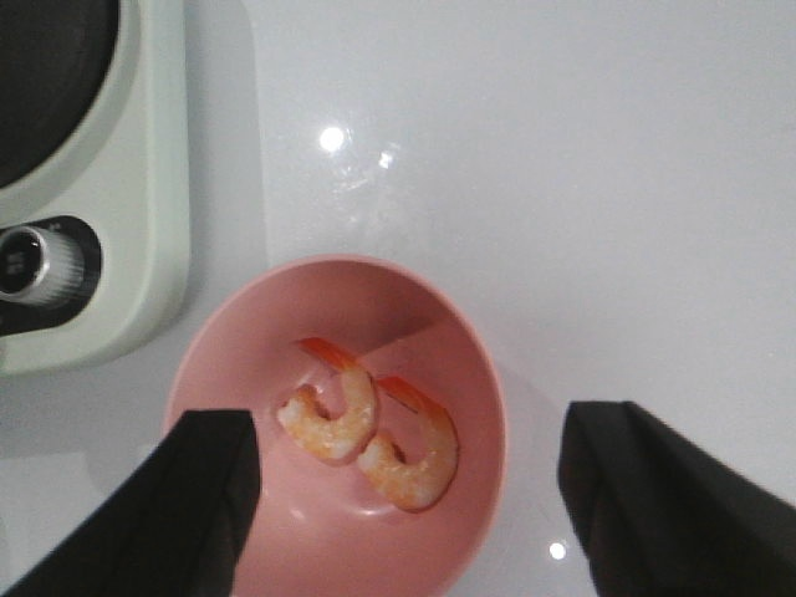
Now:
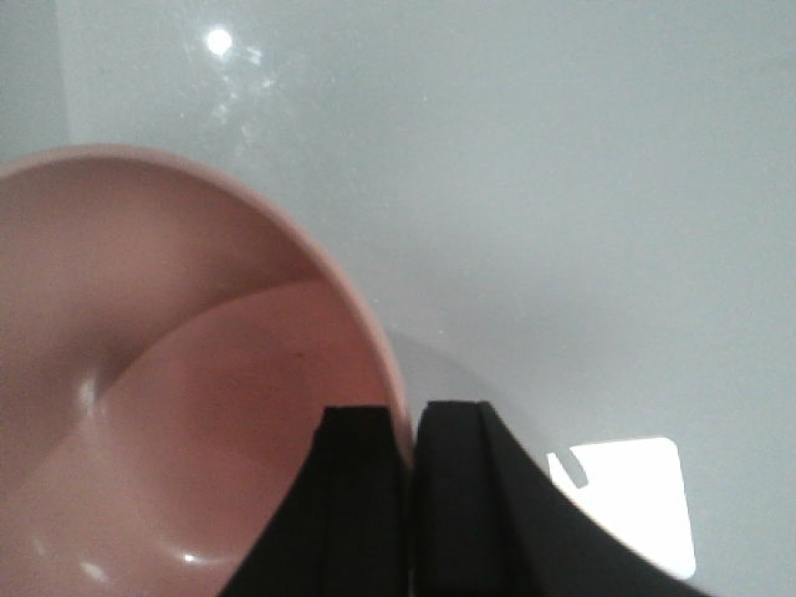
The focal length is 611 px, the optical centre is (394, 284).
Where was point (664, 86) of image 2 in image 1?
[703, 140]
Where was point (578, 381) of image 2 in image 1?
[637, 366]
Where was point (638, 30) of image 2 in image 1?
[681, 99]
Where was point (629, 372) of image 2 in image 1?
[680, 360]
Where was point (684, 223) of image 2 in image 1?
[722, 243]
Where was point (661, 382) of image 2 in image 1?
[706, 368]
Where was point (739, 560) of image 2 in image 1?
hidden
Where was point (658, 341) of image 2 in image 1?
[703, 335]
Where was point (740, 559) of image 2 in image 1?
hidden
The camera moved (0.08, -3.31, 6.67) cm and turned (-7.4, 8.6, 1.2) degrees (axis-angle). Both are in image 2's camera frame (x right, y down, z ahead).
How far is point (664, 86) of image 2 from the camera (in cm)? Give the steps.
In image 1: (703, 140)
Lens distortion: small
Corrected for the turn = (703, 140) rotated by (7.4, -8.6, -1.2) degrees = (601, 60)
Shift in x = 601 - 664 = -63 px
Pixels from centre = 601 - 394 = 207 px
Depth = (focal length · move right - pixels from centre · move ahead) / shift = (611 · 0.08 - 207 · 6.67) / (-63) = (48.88 - 1380.69) / (-63) = -1331.81 / (-63) = 21.1 cm
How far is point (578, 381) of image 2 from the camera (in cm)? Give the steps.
In image 1: (637, 366)
Lens distortion: small
Corrected for the turn = (637, 366) rotated by (7.4, -8.6, -1.2) degrees = (535, 281)
Shift in y = 281 - 381 = -100 px
Pixels from centre = 281 - 284 = -3 px
Depth = (focal length · move down - pixels from centre · move ahead) / shift = (611 · (-3.31) - (-3) · 6.67) / (-100) = (-2022.41 - (-20.01)) / (-100) = -2002.4 / (-100) = 20.0 cm
